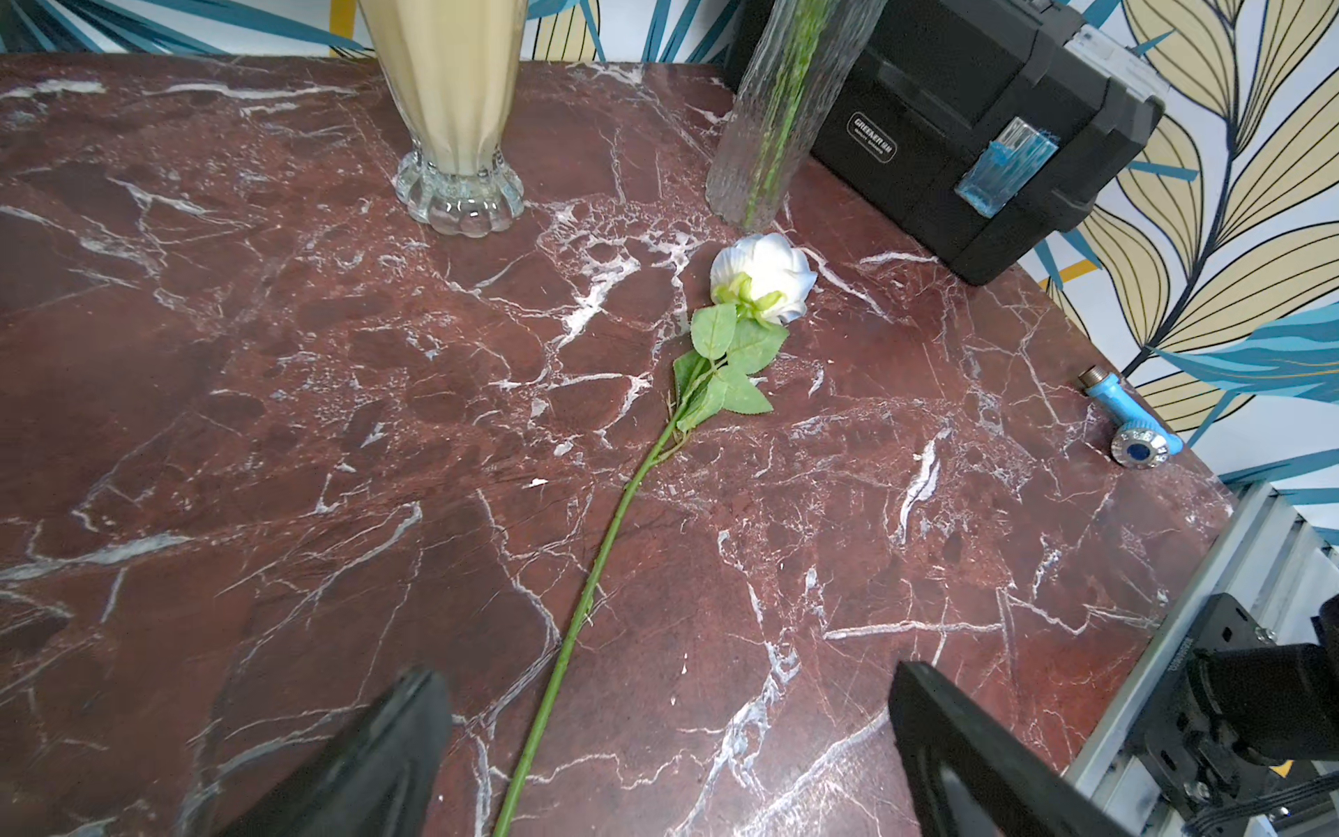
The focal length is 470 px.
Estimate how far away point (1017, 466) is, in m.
0.416
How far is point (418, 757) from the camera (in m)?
0.085
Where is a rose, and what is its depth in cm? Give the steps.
Position in the image: (764, 277)
Opposite edges: (717, 254), (807, 294)
Size in the image = sqrt((807 - 717)**2 + (294 - 254)**2) = 98 px
Physical size ~ 7.5 cm
Depth = focal length * physical size / size in the image = 470 * 7.5 / 98 = 36.0 cm
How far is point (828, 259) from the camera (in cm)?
47.8
